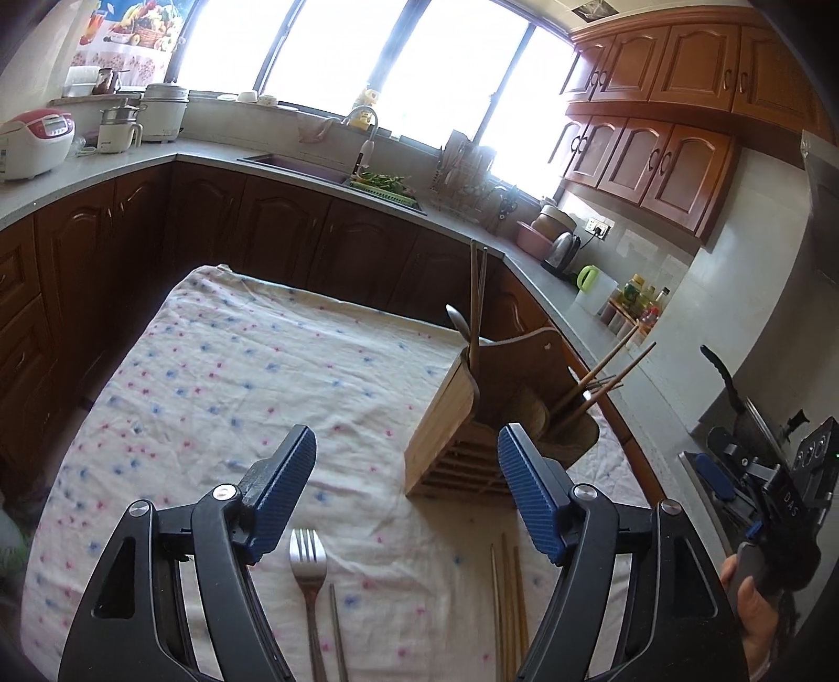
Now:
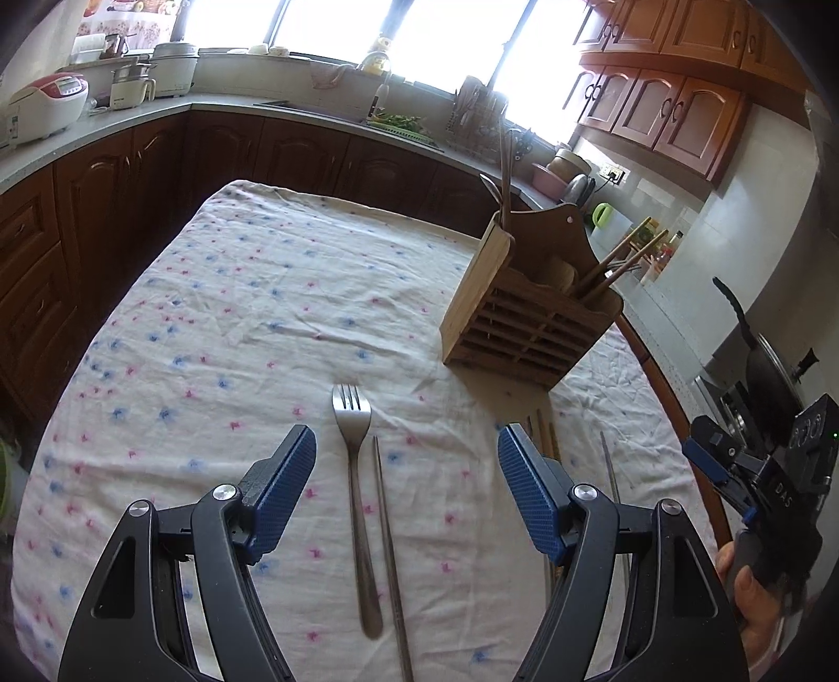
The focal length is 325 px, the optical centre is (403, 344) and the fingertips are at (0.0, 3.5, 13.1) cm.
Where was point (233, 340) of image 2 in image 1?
[193, 479]
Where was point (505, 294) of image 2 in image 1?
[469, 444]
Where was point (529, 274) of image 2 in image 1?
[496, 420]
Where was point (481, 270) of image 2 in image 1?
[445, 413]
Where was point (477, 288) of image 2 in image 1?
[441, 432]
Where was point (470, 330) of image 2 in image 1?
[431, 473]
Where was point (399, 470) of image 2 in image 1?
[355, 613]
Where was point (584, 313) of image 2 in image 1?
[556, 449]
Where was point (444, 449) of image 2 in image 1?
[401, 590]
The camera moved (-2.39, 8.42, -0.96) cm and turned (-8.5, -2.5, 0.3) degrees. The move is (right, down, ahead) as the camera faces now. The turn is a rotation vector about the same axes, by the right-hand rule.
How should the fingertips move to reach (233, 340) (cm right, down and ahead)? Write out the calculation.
Match in image 1: (193, 479)
Lens distortion: too large to triangulate
Depth by eye ≈ 24.1 cm
Right of the camera ≈ -14.1 cm
Down from the camera ≈ -0.3 cm
From the fingertips = (right, down, depth) - fingertips = (-14.1, -0.3, 24.1) - (0.0, 3.5, 13.1) = (-14.1, -3.8, 11.0) cm
Between the fingers? no
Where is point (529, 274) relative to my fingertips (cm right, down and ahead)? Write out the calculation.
Match in image 1: (496, 420)
Lens distortion: too large to triangulate
Depth by eye ≈ 30.6 cm
Right of the camera ≈ 12.8 cm
Down from the camera ≈ -7.1 cm
From the fingertips = (right, down, depth) - fingertips = (12.8, -7.1, 30.6) - (0.0, 3.5, 13.1) = (12.8, -10.6, 17.5) cm
Between the fingers? no
